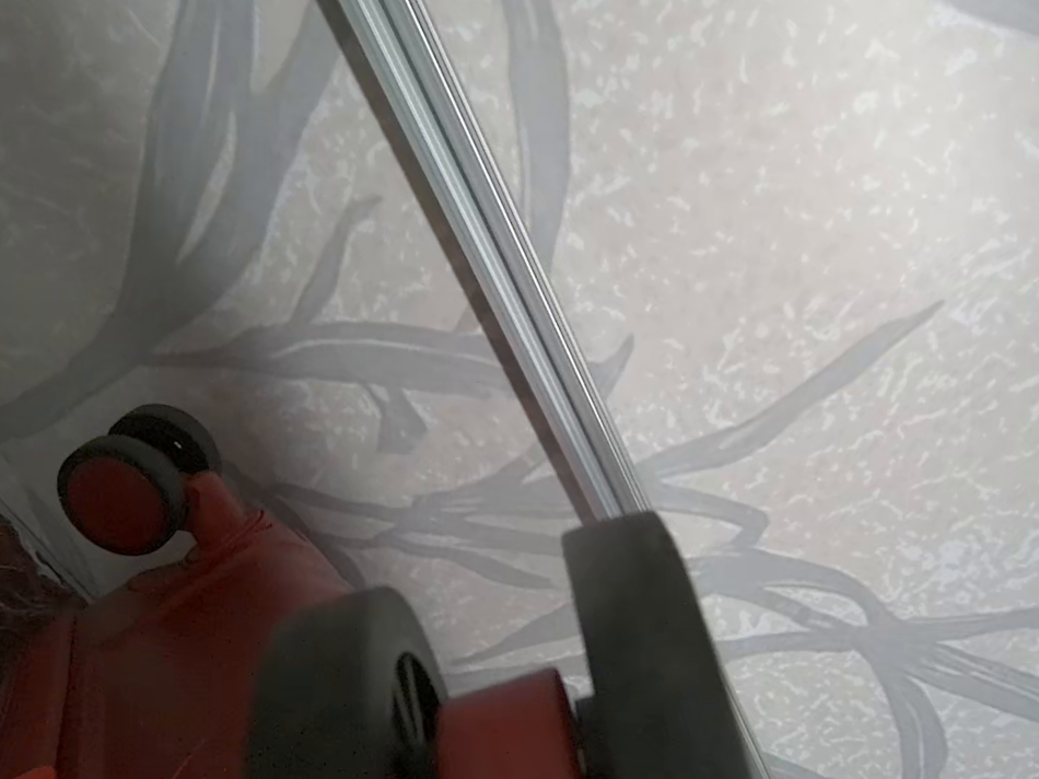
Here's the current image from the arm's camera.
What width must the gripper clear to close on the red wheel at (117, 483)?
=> around 5.8 cm
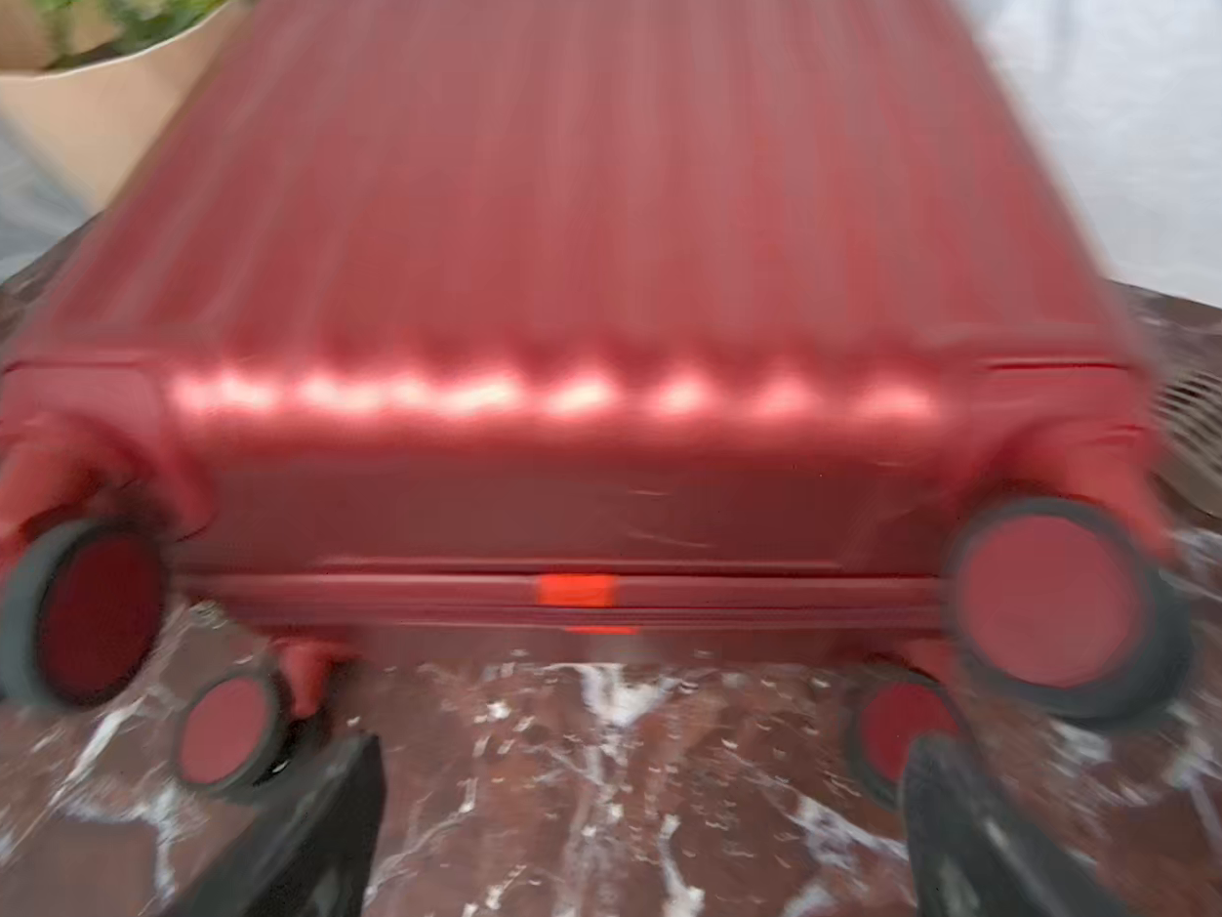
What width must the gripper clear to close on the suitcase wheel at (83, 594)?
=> around 4.9 cm
